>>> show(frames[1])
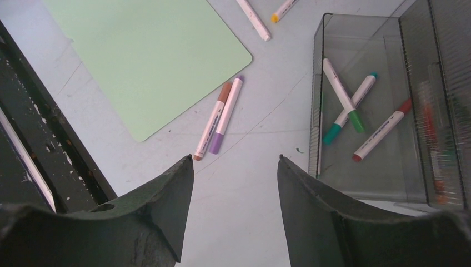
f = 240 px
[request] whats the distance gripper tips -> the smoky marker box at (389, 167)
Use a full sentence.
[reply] Right now, the smoky marker box at (389, 167) is 28.5 cm from the gripper tips.
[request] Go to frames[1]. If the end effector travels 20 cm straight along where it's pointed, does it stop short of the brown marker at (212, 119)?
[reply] No
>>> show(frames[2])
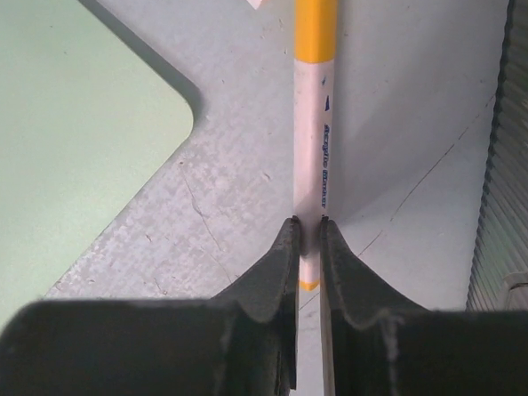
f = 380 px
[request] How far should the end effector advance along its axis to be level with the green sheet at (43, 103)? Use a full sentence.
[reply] To be level with the green sheet at (43, 103), the gripper must still advance 2.6 cm.
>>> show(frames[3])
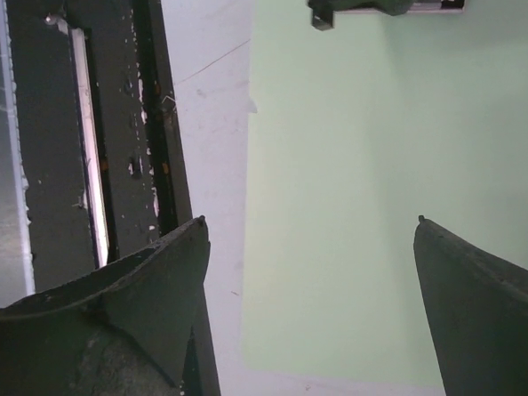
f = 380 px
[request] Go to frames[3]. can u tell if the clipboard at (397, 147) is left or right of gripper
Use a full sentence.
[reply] The clipboard at (397, 147) is positioned to the gripper's right.
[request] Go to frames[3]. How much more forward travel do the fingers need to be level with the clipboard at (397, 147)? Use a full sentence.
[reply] Along the gripper's pointing direction, the clipboard at (397, 147) lies ahead of the fingertips by 13.1 cm.
